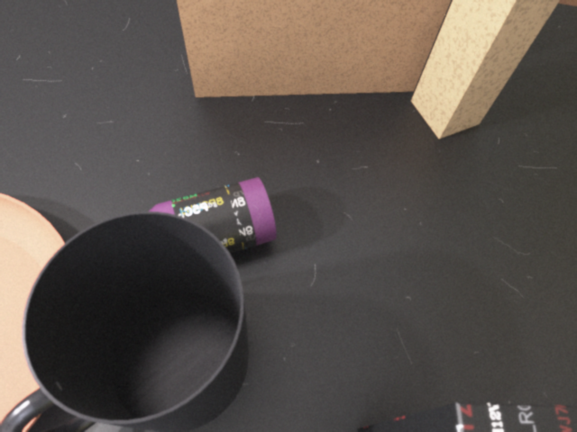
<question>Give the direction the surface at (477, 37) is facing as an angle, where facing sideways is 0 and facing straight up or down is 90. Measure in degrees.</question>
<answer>0°</answer>
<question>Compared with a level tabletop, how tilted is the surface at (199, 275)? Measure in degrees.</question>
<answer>89°</answer>
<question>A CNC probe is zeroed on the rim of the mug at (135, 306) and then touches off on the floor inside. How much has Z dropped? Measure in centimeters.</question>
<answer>11.7 centimetres</answer>
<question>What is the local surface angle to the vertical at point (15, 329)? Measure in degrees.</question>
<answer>90°</answer>
